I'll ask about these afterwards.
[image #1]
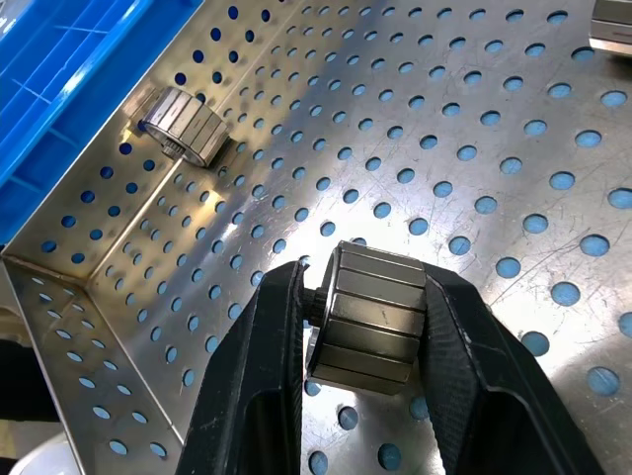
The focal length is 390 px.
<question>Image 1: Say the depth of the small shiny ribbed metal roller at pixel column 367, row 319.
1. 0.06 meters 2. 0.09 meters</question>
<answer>2.</answer>
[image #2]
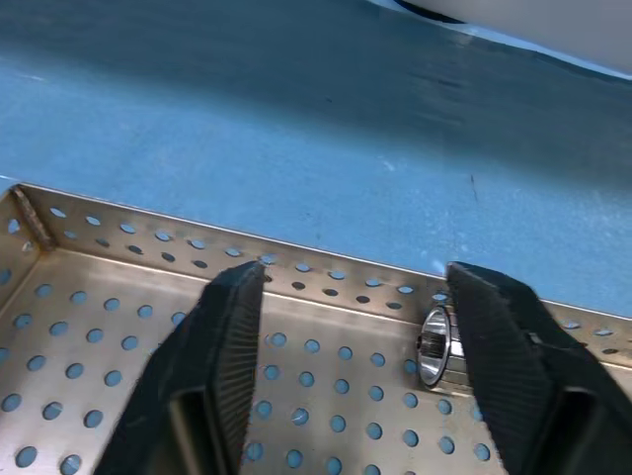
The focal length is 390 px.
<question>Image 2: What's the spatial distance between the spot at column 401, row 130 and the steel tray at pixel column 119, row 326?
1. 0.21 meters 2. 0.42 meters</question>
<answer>1.</answer>
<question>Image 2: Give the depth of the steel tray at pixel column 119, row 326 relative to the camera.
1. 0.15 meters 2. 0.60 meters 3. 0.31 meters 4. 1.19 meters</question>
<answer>1.</answer>
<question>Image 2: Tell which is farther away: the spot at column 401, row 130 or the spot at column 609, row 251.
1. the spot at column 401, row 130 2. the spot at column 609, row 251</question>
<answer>1.</answer>
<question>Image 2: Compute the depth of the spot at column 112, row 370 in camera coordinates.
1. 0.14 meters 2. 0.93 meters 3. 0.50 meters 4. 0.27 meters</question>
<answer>1.</answer>
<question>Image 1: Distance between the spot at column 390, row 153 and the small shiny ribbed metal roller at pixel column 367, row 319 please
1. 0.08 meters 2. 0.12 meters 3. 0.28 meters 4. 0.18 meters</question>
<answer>1.</answer>
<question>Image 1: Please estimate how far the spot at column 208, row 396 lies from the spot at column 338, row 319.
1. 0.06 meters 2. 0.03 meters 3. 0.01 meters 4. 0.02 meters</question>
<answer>2.</answer>
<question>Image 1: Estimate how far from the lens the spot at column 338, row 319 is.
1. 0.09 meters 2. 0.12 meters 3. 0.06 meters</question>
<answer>1.</answer>
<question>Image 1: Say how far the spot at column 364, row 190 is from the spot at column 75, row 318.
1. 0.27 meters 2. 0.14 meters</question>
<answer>2.</answer>
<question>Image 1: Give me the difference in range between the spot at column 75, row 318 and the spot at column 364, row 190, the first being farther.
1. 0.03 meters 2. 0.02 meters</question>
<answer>1.</answer>
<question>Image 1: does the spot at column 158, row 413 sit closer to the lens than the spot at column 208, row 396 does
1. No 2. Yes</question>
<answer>1.</answer>
